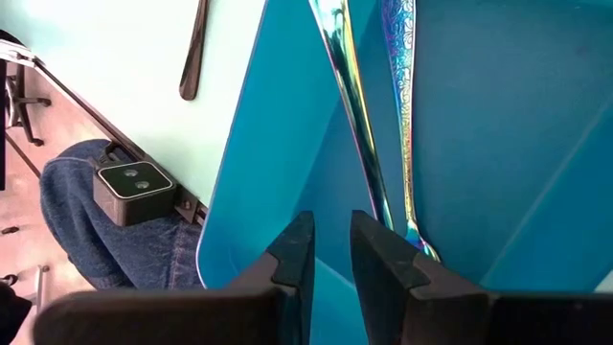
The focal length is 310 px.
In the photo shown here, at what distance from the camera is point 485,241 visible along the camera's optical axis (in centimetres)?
14.8

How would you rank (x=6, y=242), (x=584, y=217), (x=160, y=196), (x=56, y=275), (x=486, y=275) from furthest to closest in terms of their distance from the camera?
(x=6, y=242), (x=56, y=275), (x=160, y=196), (x=486, y=275), (x=584, y=217)

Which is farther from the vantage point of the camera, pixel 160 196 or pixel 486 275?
pixel 160 196

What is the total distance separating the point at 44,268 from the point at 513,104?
3354mm

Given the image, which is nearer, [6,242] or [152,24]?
[152,24]

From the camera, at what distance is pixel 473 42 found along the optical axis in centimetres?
13.8

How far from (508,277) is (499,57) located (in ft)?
0.332

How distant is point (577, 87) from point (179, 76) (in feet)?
0.825

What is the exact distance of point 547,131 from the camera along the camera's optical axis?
129 mm

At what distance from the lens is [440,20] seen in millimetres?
144

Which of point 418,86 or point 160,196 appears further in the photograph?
point 160,196

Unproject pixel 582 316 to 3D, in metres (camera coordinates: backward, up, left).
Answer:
(-0.035, -0.016, -0.031)

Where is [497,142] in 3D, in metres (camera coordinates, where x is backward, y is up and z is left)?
(-0.139, 0.014, -0.087)

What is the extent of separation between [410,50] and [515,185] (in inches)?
3.15

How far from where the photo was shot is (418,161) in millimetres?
159

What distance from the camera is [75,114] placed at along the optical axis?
14.19 inches

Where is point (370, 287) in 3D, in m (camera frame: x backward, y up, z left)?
(-0.086, -0.032, -0.018)

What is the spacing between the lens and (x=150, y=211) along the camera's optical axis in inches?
9.46

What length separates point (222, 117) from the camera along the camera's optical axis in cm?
23.2

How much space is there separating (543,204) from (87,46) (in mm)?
412

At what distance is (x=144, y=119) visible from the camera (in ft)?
0.943

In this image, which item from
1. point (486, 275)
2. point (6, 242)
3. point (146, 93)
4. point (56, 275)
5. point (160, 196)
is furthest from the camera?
point (6, 242)

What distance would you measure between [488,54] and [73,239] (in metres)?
0.355
